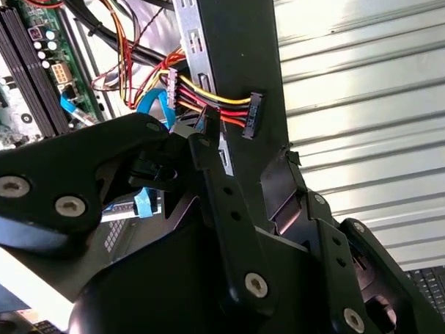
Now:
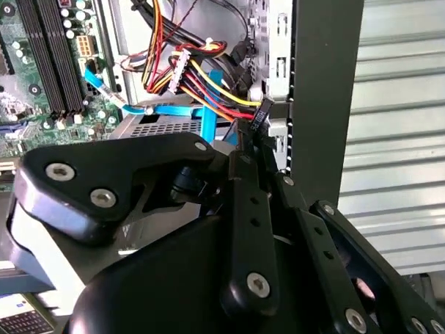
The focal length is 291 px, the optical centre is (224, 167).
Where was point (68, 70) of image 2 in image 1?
[51, 97]
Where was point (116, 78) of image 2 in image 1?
[98, 98]
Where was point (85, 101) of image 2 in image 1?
[70, 124]
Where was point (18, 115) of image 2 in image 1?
[17, 143]
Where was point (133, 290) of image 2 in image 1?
on the gripper
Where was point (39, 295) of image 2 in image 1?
hidden
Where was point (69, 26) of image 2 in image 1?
[43, 56]
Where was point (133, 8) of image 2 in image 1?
[89, 34]
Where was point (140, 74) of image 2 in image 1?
[117, 92]
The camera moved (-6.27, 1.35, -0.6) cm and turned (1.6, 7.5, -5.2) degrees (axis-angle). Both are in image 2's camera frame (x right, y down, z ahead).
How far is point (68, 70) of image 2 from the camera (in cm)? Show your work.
Same point in image 1: (51, 97)
Lens distortion: small
Corrected for the turn = (51, 97) rotated by (-1.6, -7.5, 5.2) degrees = (4, 81)
Disparity in x = 4 - 68 = -64 px
Pixels from centre = 4 - 224 = -220 px
Depth = (focal length × move right - pixels from centre × move ahead) / disparity = (291 × (-6.27) - (-220) × (-0.6)) / (-64) = (-1824.57 - 132) / (-64) = -1956.57 / (-64) = 30.6 cm
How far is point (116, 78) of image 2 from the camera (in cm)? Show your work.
Same point in image 1: (98, 98)
Lens distortion: small
Corrected for the turn = (98, 98) rotated by (-1.6, -7.5, 5.2) degrees = (58, 89)
Disparity in x = 58 - 116 = -58 px
Pixels from centre = 58 - 224 = -166 px
Depth = (focal length × move right - pixels from centre × move ahead) / disparity = (291 × (-6.27) - (-166) × (-0.6)) / (-58) = (-1824.57 - 99.6) / (-58) = -1924.17 / (-58) = 33.2 cm
